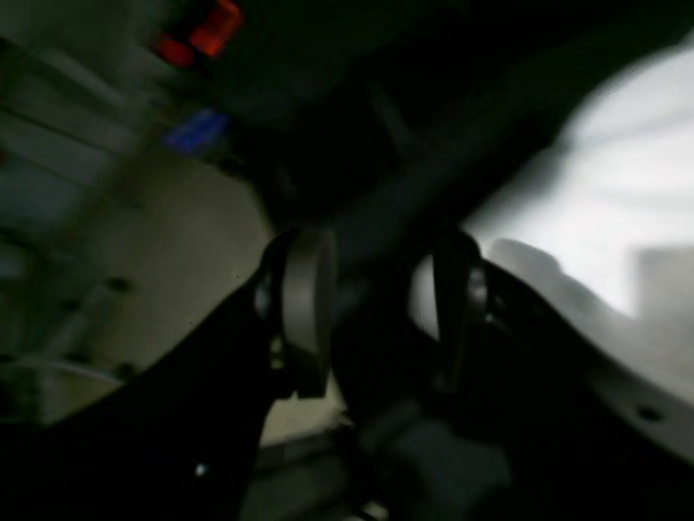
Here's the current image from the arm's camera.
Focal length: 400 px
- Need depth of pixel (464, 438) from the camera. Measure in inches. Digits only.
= 6.8
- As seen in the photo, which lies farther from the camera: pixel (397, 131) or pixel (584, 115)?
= pixel (397, 131)
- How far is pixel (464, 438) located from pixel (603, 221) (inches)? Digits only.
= 4.4
